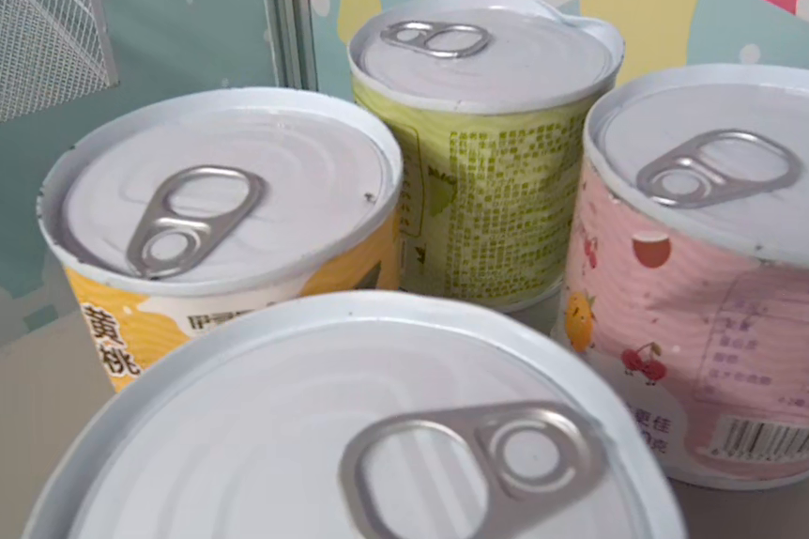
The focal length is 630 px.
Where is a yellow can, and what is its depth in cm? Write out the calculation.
Location: (218, 206)
Edge pixels: (66, 272), (398, 150)
Size in pixels = sqrt((398 - 66)**2 + (272 - 150)**2) = 354 px
Actual size ~ 7.1 cm
Depth = focal length * actual size / size in pixels = 630 * 7.1 / 354 = 12.6 cm
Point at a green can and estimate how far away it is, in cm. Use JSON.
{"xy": [480, 73], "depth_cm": 16.6}
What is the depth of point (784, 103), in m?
0.142
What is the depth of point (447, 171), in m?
0.164
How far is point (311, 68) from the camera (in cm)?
68.4
